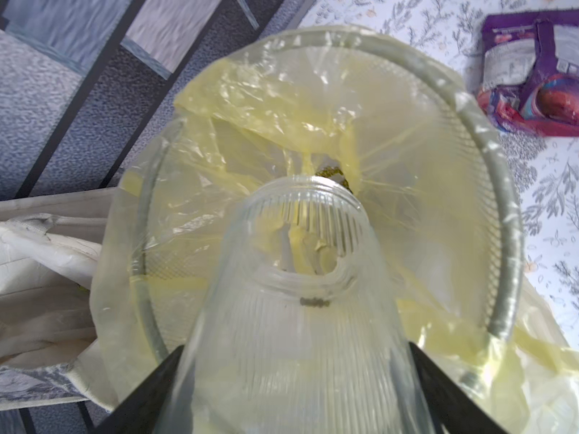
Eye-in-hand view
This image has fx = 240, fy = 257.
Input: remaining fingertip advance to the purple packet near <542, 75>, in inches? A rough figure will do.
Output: 11 inches
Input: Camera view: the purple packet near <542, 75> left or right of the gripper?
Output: Right
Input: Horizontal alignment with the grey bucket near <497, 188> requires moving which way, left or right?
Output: Right
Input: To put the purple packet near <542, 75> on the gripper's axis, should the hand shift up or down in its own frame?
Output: Up
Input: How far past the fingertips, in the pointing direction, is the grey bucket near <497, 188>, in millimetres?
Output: 44 millimetres
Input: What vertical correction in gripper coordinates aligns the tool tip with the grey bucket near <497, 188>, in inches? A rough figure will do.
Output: Up: 2 inches
